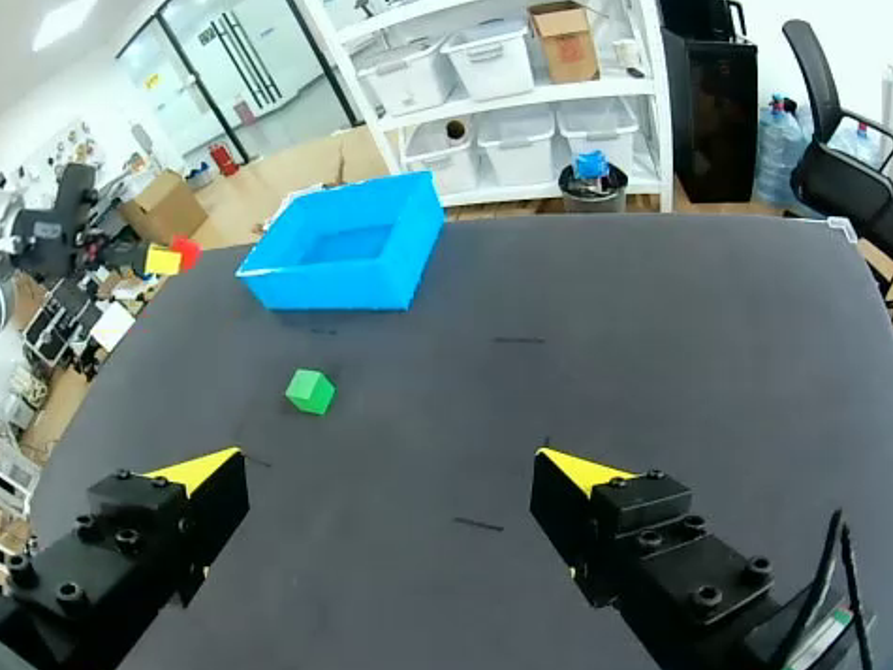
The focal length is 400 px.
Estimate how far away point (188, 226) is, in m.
3.184
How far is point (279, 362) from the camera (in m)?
0.439
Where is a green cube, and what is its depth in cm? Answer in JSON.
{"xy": [309, 388], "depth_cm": 35.4}
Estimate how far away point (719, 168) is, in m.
1.137
